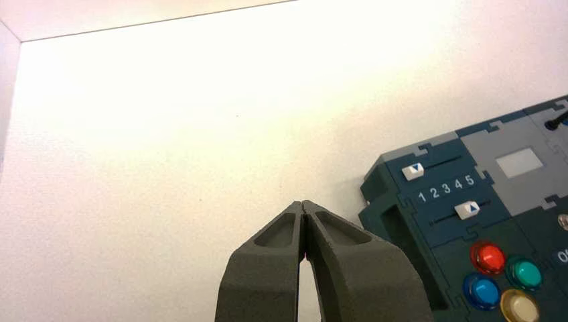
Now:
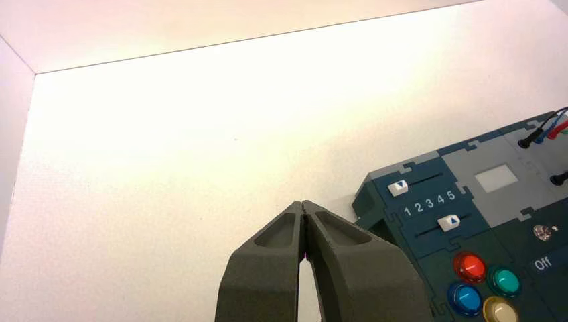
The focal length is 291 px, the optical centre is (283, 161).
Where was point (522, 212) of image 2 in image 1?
[546, 200]
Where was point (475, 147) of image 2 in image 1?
[498, 128]
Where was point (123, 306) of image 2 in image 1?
[119, 290]
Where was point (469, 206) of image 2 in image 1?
[489, 193]
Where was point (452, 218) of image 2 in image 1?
[471, 205]
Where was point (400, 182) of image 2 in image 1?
[416, 165]
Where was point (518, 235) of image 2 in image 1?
[541, 224]
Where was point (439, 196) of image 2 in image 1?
[457, 181]
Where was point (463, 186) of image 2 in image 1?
[483, 171]
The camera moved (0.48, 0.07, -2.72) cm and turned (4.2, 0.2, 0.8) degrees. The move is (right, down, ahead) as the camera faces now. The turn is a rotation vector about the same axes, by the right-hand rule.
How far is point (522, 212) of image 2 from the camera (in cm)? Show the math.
Match in image 1: (546, 200)
Lens distortion: small
Corrected for the turn = (546, 200) rotated by (-4.2, -0.2, -0.8) degrees = (548, 218)
Parallax in x = 548 - 522 = 26 px
Pixels from centre = 548 - 283 = 265 px
Depth = (focal length * move right - pixels from centre * move ahead) / parallax = (291 * 0.48 - 265 * (-2.72)) / 26 = (139.68 - (-720.8)) / 26 = 860.48 / 26 = 33.1 cm
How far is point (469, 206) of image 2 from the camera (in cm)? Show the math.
Match in image 1: (489, 193)
Lens distortion: small
Corrected for the turn = (489, 193) rotated by (-4.2, -0.2, -0.8) degrees = (490, 212)
Parallax in x = 490 - 469 = 21 px
Pixels from centre = 490 - 283 = 207 px
Depth = (focal length * move right - pixels from centre * move ahead) / parallax = (291 * 0.48 - 207 * (-2.72)) / 21 = (139.68 - (-563.04)) / 21 = 702.72 / 21 = 33.5 cm
